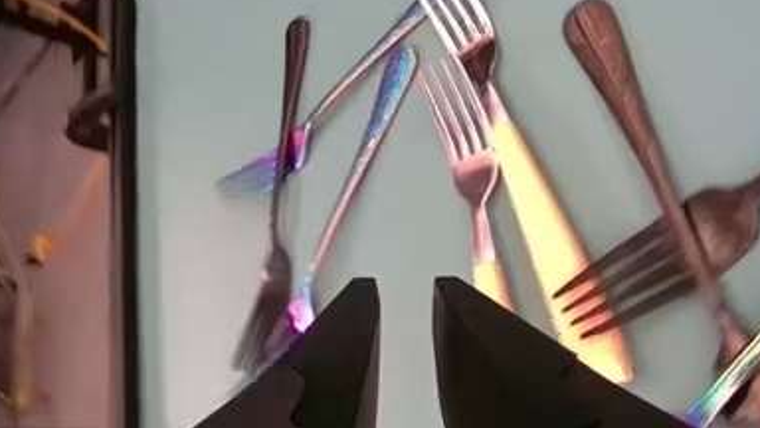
Which way must you shift to be aligned with the glossy iridescent blue-purple fork @ 250,181: left or right?
A: right
B: left
B
With respect to the gripper, is the dark fork @ 642,276 located on the left or on the right?
A: left
B: right
B
What's the camera depth reading for the dark fork @ 642,276?
A: 8.5 in
B: 3.9 in
A
